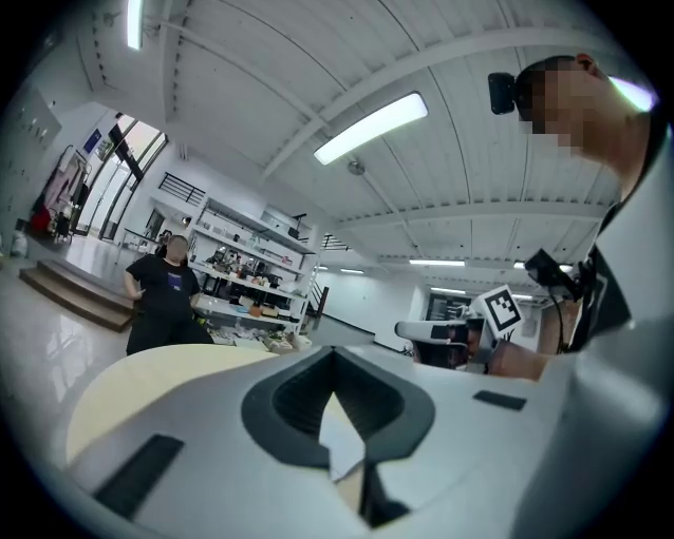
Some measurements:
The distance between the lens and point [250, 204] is 663.6 cm.
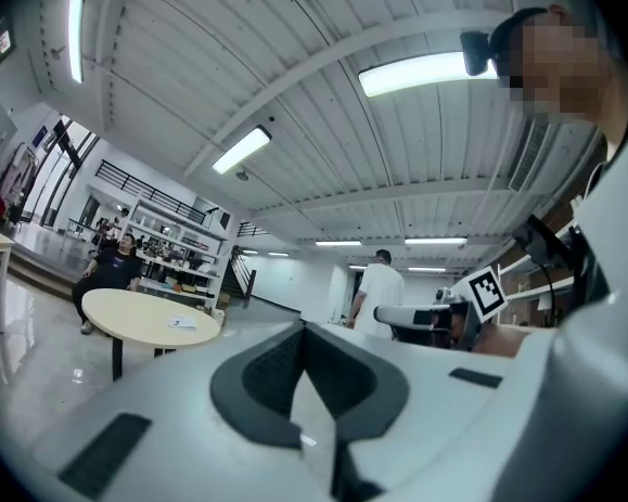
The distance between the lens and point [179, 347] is 60.7 cm.
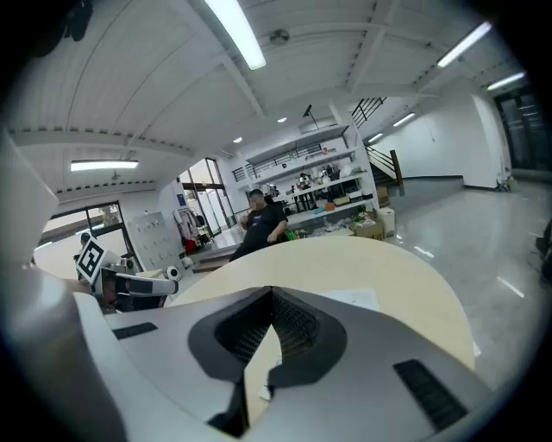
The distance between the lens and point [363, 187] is 209.9 cm.
